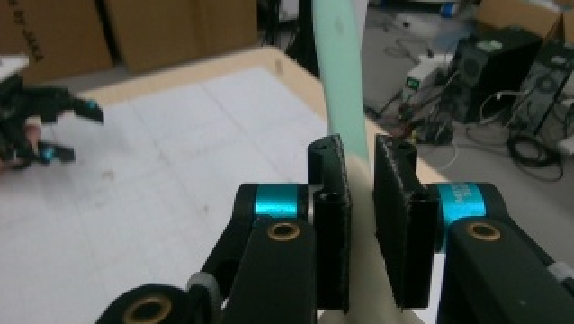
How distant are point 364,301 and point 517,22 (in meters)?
2.740

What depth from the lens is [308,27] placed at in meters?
1.491

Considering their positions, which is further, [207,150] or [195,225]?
[207,150]

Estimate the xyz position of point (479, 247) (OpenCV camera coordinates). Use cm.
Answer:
(3.2, 1.4, 6.2)

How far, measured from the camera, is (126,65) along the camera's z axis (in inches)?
78.55

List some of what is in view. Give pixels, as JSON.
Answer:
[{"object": "handle", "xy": [339, 54]}]

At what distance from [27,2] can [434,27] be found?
7.546 ft

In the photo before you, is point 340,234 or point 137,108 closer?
point 340,234

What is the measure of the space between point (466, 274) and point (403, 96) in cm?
191.7

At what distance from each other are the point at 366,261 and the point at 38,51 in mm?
2158

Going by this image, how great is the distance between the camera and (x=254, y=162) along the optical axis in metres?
0.587

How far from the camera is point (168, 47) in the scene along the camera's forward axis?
6.700 ft

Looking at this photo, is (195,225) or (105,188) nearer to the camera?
(195,225)

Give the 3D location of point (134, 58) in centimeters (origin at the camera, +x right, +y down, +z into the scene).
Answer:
(-75.1, -51.3, 198.1)

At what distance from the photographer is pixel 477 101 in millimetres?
1662

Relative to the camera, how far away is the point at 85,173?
0.569 meters

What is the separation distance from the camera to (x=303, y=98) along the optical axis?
750 mm

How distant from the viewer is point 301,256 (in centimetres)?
6.2
